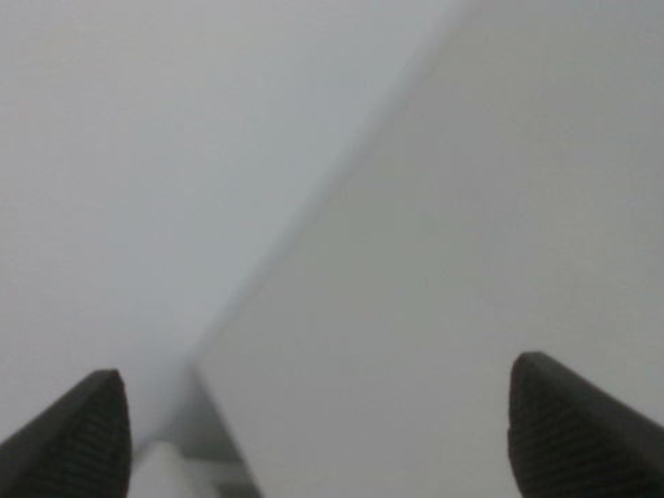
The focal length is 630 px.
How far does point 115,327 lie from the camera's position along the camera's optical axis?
0.601 meters

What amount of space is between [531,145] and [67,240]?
0.387m

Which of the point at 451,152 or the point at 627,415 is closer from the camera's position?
the point at 627,415

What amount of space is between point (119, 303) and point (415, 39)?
38.1 centimetres

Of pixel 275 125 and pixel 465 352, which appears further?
pixel 275 125

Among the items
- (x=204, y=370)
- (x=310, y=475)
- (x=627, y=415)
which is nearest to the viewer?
(x=627, y=415)

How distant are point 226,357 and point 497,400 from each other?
0.281 metres

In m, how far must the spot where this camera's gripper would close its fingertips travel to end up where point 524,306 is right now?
0.384

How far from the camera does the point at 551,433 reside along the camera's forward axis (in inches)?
4.11

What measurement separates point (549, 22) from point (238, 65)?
261 mm

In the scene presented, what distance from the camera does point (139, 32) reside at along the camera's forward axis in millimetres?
457

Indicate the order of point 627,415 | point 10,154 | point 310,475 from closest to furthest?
point 627,415 < point 10,154 < point 310,475

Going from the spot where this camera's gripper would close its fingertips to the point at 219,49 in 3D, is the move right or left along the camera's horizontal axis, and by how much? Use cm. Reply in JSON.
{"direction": "left", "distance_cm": 8.9}

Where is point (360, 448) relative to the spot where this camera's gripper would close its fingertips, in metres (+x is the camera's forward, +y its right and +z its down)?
(0.399, 0.024, 0.134)

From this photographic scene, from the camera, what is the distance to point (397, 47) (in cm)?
60.8

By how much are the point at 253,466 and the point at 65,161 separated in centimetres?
31.5

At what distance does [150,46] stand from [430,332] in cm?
31.2

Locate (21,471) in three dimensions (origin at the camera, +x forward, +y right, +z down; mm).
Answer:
(80, -40, 29)

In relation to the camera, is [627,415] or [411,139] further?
[411,139]

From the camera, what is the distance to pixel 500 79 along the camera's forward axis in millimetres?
543

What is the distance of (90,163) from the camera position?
49.1 cm

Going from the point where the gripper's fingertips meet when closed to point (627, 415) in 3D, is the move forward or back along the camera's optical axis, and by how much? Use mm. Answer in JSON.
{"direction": "back", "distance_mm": 25}

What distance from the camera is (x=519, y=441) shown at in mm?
117

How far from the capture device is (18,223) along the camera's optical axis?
19.11 inches

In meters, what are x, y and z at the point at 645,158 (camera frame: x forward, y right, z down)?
(0.455, 0.221, -0.064)

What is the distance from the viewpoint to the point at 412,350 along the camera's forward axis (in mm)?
515

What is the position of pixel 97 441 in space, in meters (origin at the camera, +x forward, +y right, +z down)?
(0.098, -0.037, 0.031)
